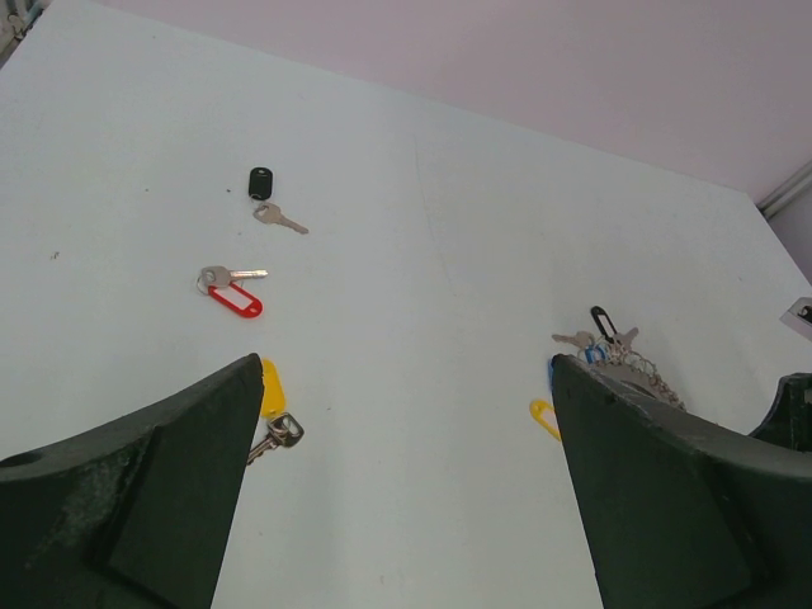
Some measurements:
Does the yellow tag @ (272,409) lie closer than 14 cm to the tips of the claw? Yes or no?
No
